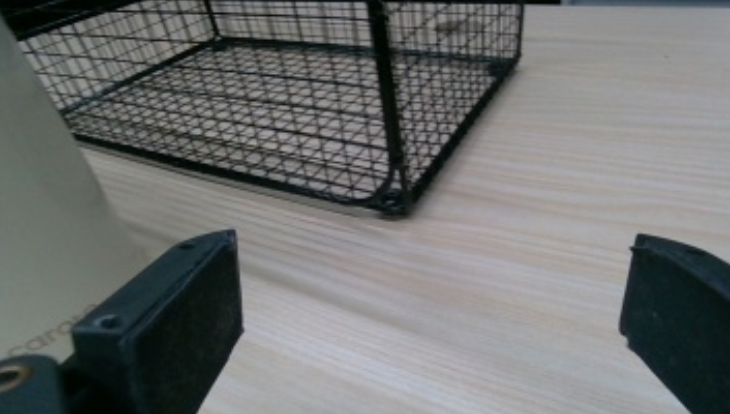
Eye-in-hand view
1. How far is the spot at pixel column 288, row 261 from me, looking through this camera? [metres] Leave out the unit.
0.206
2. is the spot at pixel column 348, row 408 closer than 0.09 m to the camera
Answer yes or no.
No.
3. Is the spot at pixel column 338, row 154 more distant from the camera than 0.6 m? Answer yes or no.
No.
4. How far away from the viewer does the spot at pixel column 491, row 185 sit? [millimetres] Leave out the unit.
232
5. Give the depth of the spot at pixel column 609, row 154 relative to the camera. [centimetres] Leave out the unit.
24.0
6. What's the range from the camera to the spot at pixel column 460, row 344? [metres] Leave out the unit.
0.158
